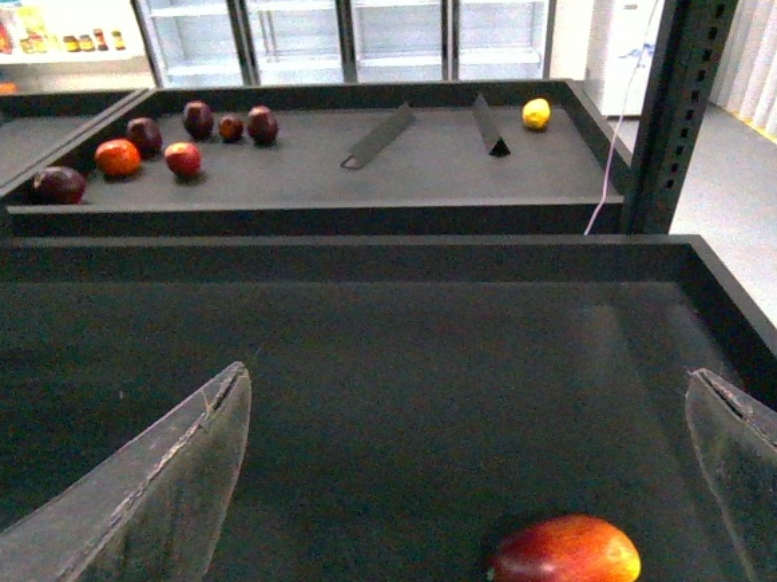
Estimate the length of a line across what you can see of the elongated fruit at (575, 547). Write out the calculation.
Real size ≈ 11.1 cm
Endpoints: (498, 547), (635, 547)
Size in the image = 635 - 498 = 137 px
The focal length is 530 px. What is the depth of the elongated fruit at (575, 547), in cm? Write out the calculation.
Distance = focal length * real size / size in the image = 530 * 11.1 / 137 = 42.9 cm
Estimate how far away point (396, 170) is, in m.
1.127
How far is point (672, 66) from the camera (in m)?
0.667
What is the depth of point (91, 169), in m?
1.139
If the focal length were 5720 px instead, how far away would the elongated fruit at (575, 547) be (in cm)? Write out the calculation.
Distance = focal length * real size / size in the image = 5720 * 11.1 / 137 = 463.4 cm
